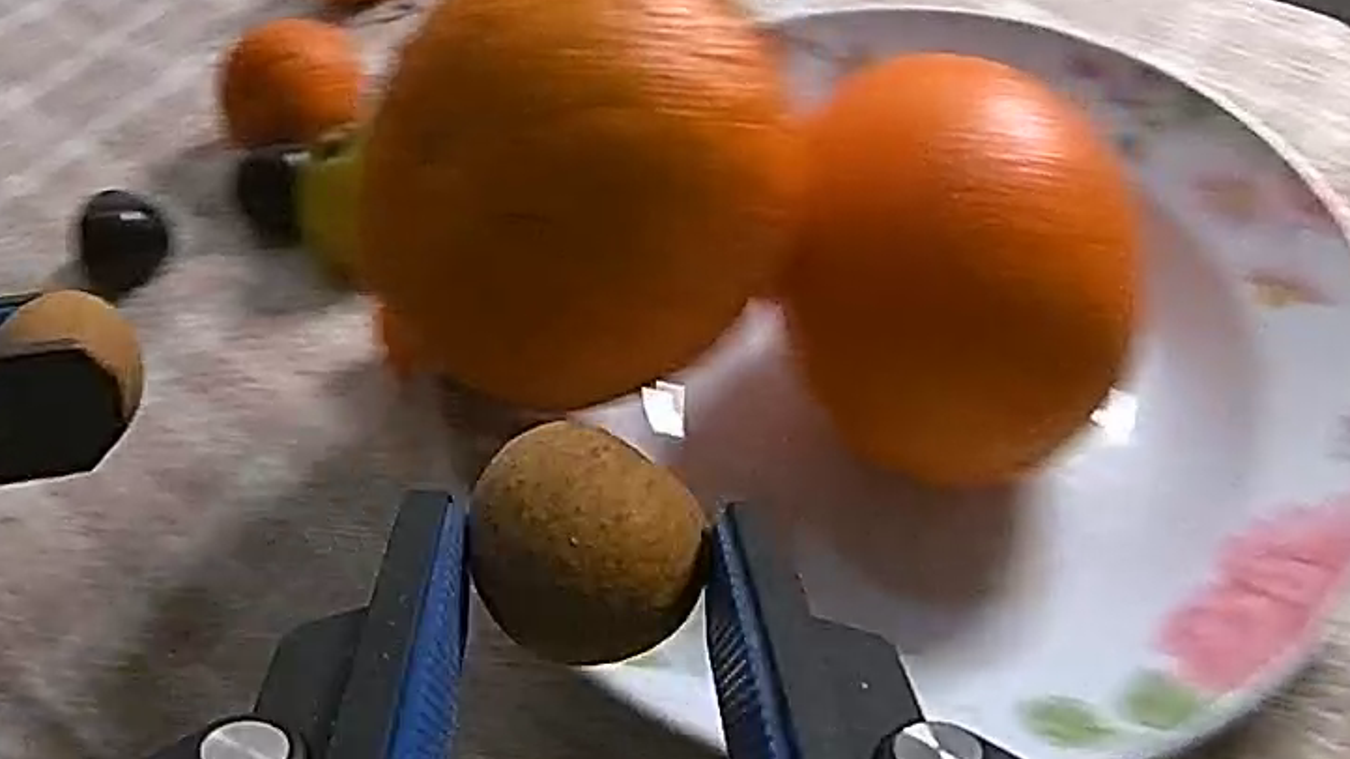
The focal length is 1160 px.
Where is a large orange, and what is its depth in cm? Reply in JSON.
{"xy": [582, 178], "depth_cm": 15.0}
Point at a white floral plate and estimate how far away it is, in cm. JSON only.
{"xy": [1111, 608], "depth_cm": 16.3}
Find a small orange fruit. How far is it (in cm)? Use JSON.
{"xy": [290, 75], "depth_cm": 28.2}
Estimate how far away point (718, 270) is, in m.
0.156
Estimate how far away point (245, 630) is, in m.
0.195
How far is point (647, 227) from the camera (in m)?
0.151
